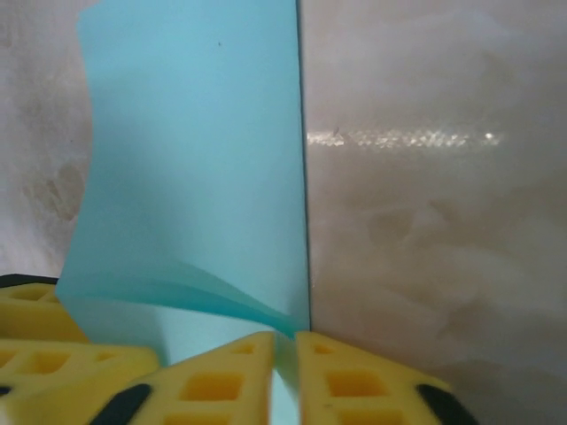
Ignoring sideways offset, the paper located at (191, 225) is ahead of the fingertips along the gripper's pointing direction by 2.7 centimetres.
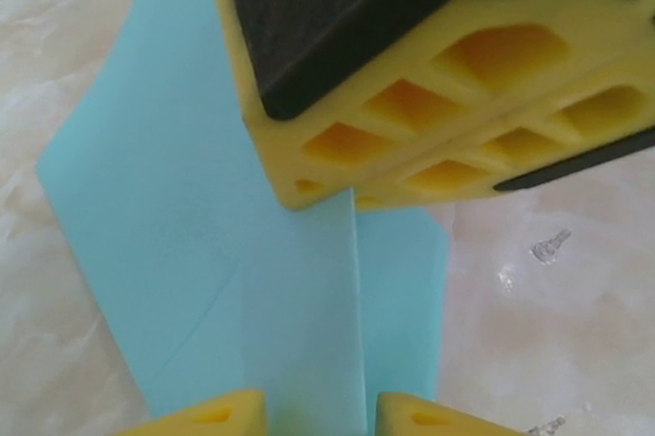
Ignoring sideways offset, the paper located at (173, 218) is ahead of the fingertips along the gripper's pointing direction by 7.3 centimetres.
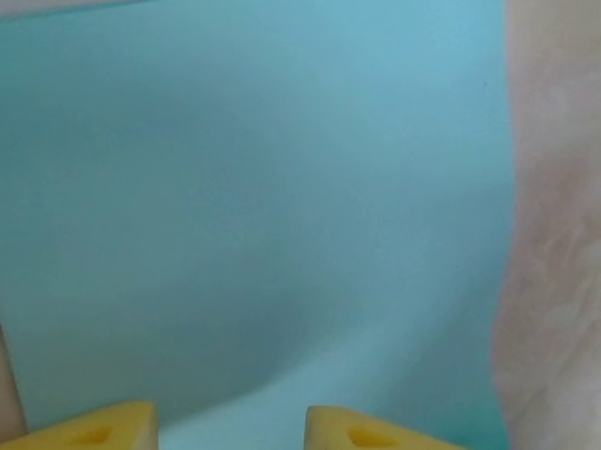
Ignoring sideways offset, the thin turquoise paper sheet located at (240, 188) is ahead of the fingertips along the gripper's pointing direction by 1.4 centimetres.
